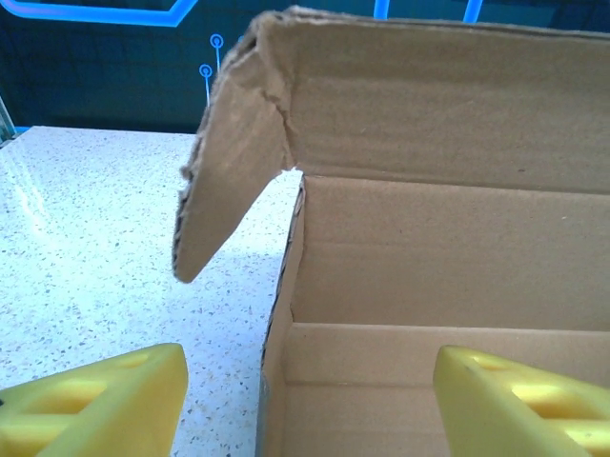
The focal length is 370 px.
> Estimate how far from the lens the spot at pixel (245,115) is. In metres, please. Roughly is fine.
It's about 0.07 m away.
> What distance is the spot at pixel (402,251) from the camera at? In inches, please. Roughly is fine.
Around 6 in.
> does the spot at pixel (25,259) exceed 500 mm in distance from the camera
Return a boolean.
False
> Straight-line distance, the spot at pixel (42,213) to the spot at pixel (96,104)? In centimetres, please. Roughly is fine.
I'd say 23 cm.
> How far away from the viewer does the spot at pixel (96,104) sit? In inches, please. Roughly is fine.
Maybe 21 in.
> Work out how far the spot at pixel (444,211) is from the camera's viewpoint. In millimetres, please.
I'd estimate 119 mm.
